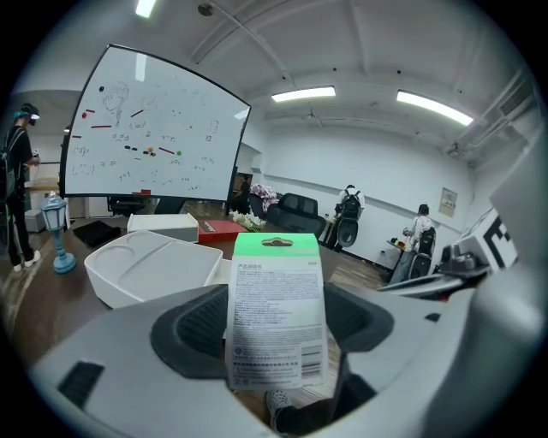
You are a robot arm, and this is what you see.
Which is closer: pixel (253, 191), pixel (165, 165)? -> pixel (165, 165)
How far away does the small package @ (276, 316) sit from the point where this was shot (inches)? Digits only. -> 2.9
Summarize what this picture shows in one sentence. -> A fisheye view of a room shows a green-topped white package held up close in a gripper, with a table of boxes and a blue lantern, a whiteboard, and a few people in the background.
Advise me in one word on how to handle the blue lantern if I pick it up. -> Gently
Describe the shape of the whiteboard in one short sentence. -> It is a four-sided panel that looks like a rectangle with edges curved by the lens.
